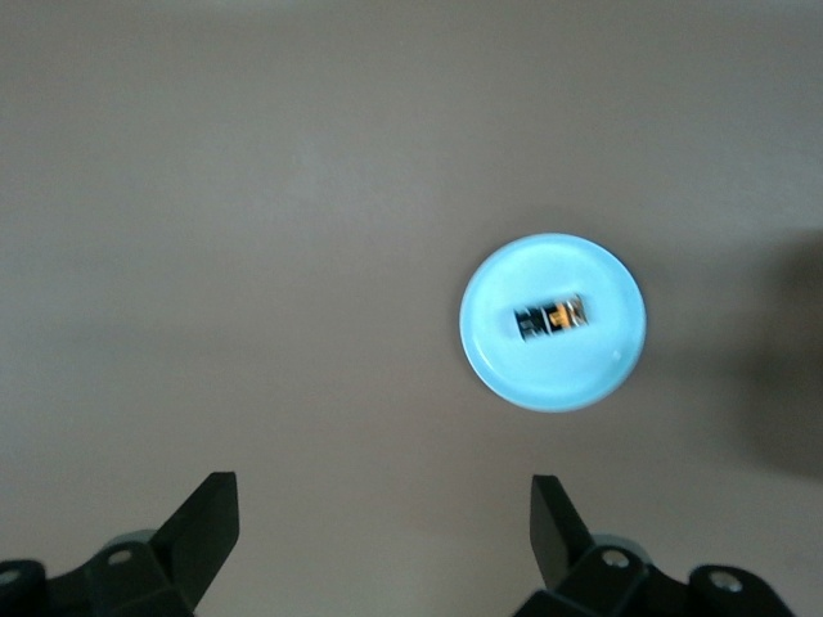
The light blue plate measures 0.186 m across.
The distance between the lens and the light blue plate is 0.533 m.
